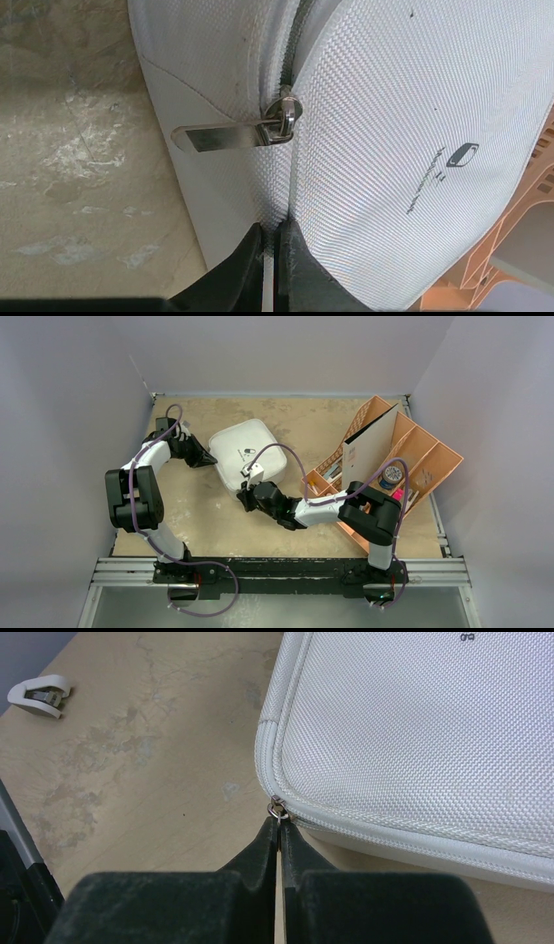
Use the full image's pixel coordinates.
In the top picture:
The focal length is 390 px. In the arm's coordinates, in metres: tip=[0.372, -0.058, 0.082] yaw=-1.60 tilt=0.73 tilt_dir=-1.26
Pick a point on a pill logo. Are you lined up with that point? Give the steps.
Pill logo: pixel (460, 154)
Going straight down, the gripper lands at: (182, 146)
Error right in the image ≈ 0.105 m
Error up in the image ≈ -0.002 m
Image right, in the arm's axes = (cos(yaw), sin(yaw)) = (cos(-1.60), sin(-1.60)) = (-0.029, -1.000)
Image up, in the arm's axes = (-sin(yaw), cos(yaw)) = (1.000, -0.029)
Move = error right * image right + error up * image up = 0.105 * (-0.029, -1.000) + (-0.002) * (1.000, -0.029) = (-0.005, -0.105) m
Goal = tip + move = (0.372, -0.058) + (-0.005, -0.105) = (0.367, -0.163) m
Length of the move = sqrt((-0.005)^2 + (-0.105)^2) = 0.105 m
Lined up (within 0.02 m)? 0.105 >= 0.02, so no
